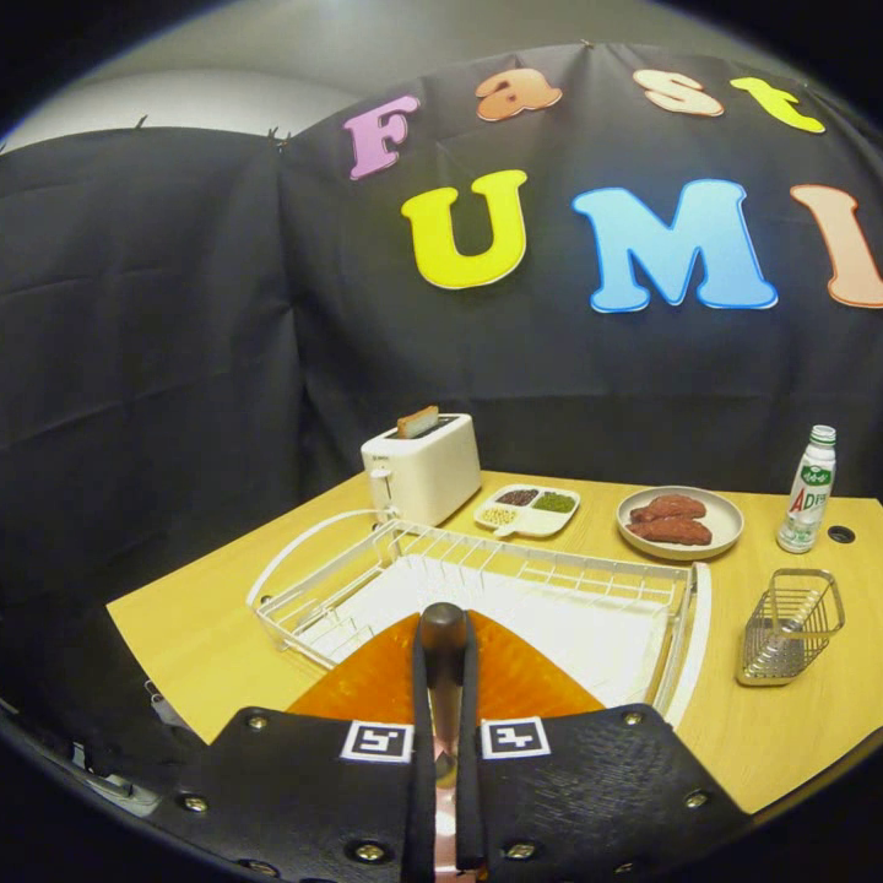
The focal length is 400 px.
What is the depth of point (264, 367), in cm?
106.6
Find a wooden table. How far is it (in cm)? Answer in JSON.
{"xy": [193, 612], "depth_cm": 44.7}
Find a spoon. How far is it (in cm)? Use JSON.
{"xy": [443, 626], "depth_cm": 11.0}
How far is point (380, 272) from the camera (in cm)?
92.6
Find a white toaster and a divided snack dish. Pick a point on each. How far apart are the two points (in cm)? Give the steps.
White toaster: at (422, 473), depth: about 62.7 cm
Divided snack dish: at (525, 509), depth: about 66.9 cm
Gap in the image plane: about 18.6 cm
Depth gap = 66.9 - 62.7 = 4.2 cm
Straight-line distance = sqrt(gap in the image plane^2 + depth gap^2) = sqrt(18.6^2 + 4.2^2) = 19.1 cm
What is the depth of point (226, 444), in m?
1.006
